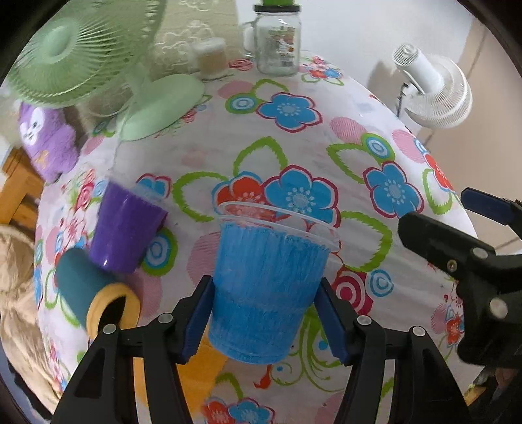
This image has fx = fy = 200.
Toward the blue plastic cup located at (272, 253): must the purple cup located at (129, 221) shift left or right in the frame?
right
Answer farther or closer: relative to the camera, which way must the blue plastic cup located at (272, 253) move to reach the purple cup located at (129, 221)?
farther
Based on the photo, is the blue plastic cup located at (272, 253) too wide to grip with fingers that open to 3 cm? Yes or no?
yes
